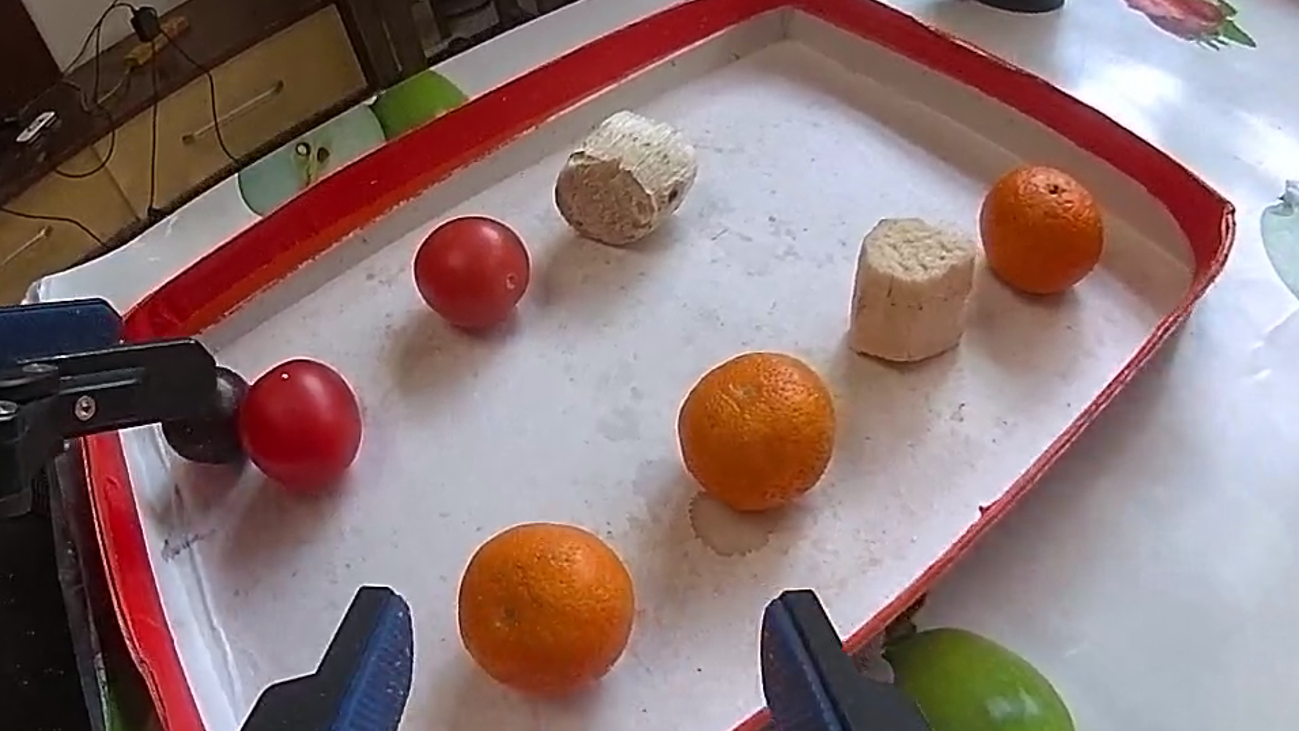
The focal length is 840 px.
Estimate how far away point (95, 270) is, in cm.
27.4
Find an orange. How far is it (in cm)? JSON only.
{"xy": [759, 421], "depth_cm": 17.2}
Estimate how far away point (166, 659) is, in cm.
16.9
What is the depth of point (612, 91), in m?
0.293
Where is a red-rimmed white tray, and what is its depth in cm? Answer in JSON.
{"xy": [827, 115], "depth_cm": 27.8}
